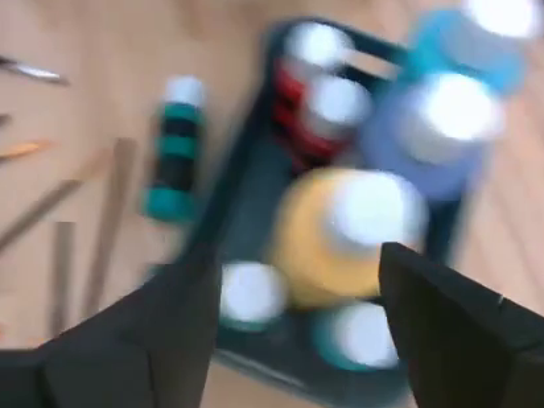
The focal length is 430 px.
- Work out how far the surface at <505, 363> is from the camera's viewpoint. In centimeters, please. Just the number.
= 6.0
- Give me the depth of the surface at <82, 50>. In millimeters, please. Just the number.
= 329
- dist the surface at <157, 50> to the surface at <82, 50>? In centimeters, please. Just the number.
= 5.8
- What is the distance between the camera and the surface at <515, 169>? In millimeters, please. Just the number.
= 333
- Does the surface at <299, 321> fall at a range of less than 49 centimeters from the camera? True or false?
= True
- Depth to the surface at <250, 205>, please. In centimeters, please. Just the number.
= 30.4
